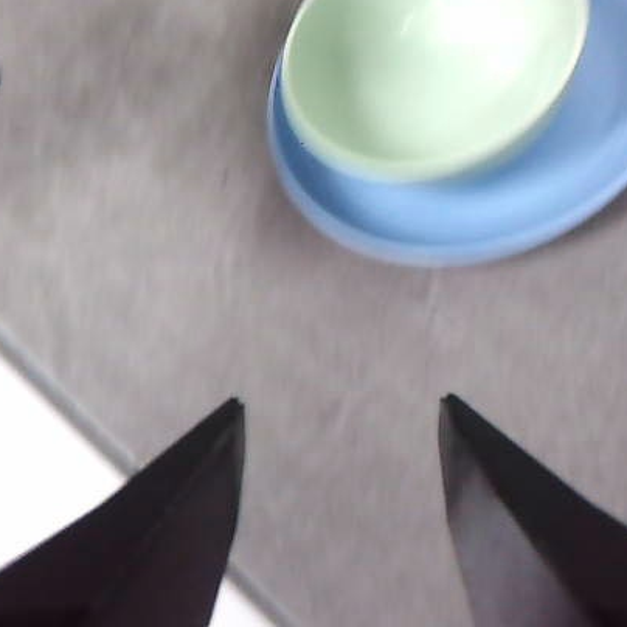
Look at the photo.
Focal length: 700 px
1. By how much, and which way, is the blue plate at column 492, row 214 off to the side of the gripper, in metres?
0.071 m right.
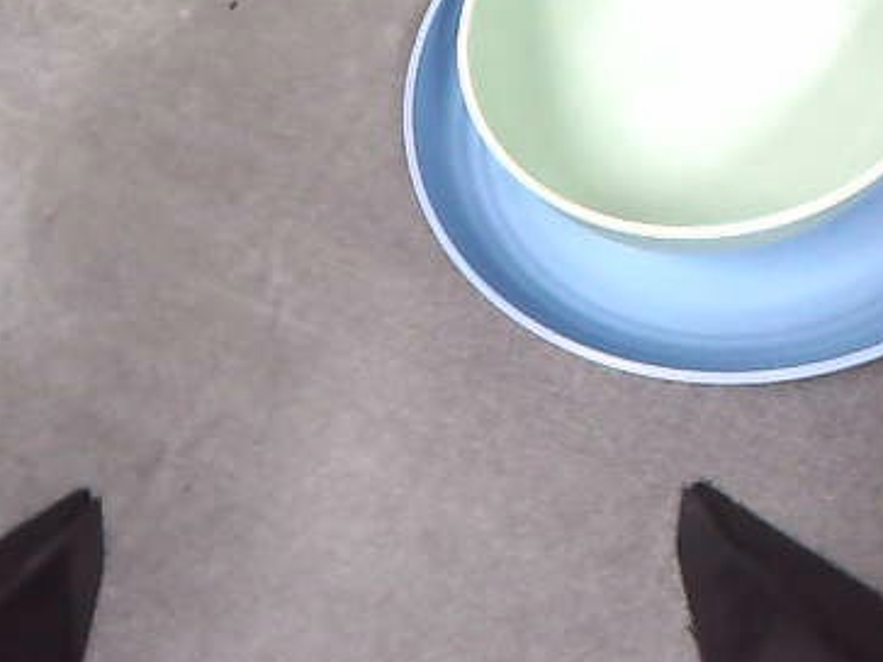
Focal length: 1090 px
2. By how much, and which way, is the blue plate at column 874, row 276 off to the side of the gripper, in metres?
0.138 m right.
